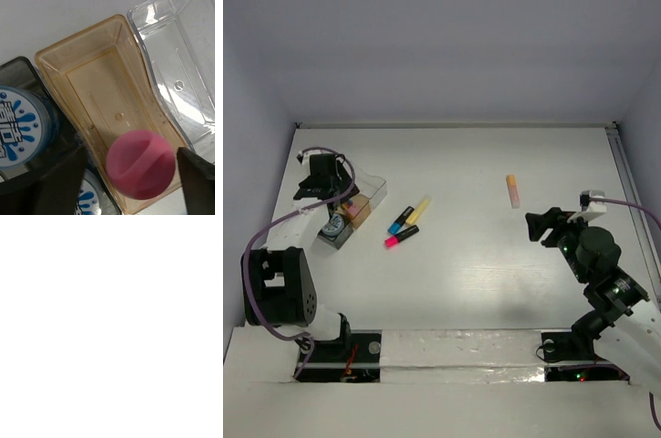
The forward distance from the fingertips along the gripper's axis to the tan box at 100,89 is 3.8 in.
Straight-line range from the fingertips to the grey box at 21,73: 4.0 in.
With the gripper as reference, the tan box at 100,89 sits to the left.
